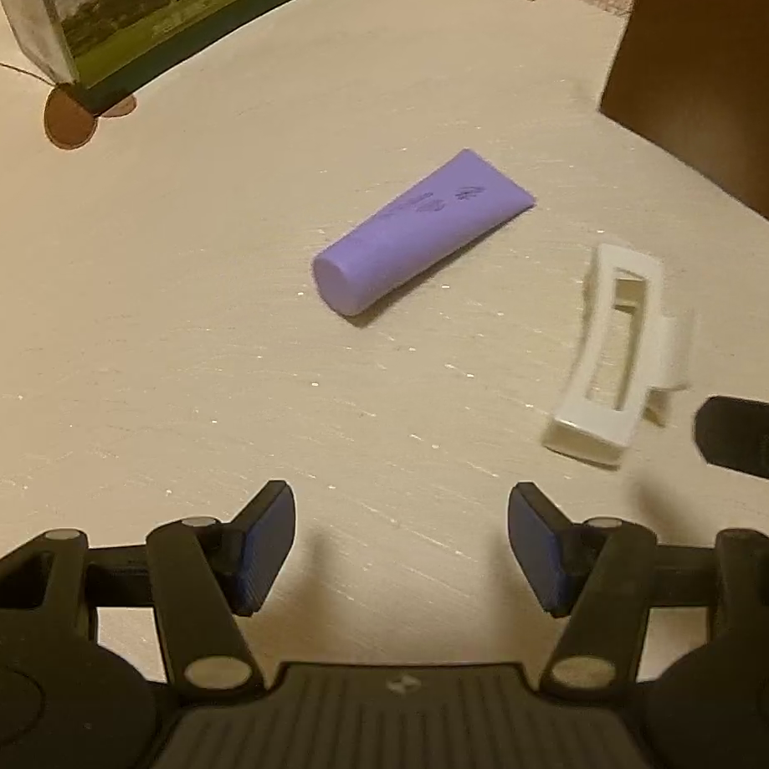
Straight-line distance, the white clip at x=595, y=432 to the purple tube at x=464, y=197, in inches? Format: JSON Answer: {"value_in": 4.7}
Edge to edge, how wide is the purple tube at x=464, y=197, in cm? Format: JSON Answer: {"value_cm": 3.1}
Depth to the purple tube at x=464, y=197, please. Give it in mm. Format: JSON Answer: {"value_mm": 269}
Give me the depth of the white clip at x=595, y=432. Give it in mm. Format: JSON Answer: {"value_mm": 209}
